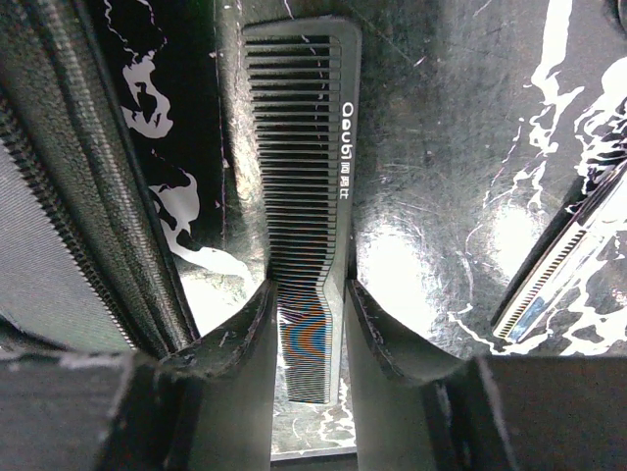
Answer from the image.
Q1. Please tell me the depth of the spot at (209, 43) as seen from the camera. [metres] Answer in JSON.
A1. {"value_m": 0.095}

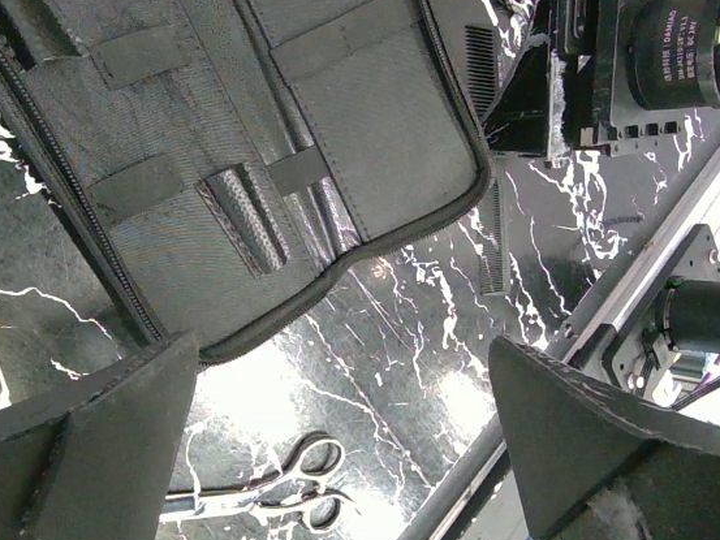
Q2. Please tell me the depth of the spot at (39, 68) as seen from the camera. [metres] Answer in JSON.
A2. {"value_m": 0.195}

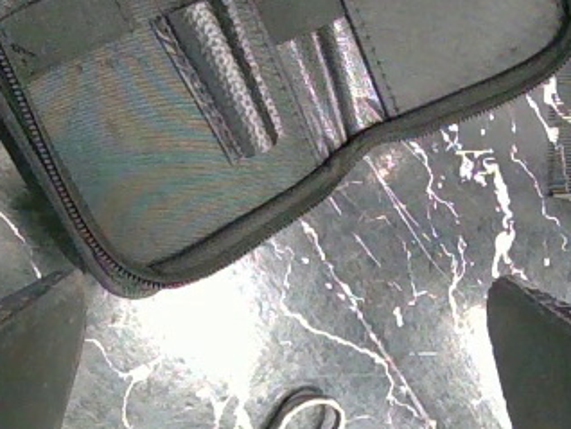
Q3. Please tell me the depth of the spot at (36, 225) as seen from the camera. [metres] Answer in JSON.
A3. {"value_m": 0.223}

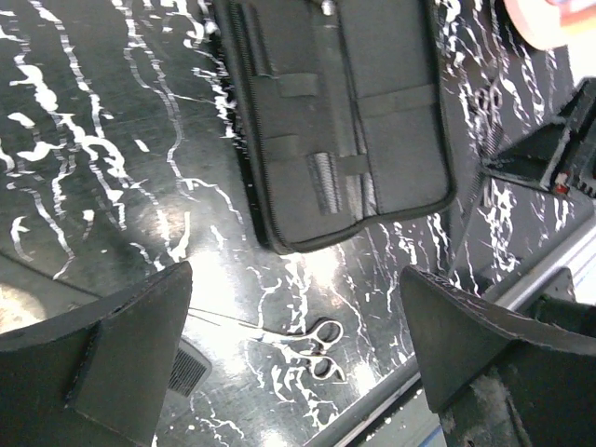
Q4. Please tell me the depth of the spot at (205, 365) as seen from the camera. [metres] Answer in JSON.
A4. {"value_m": 0.281}

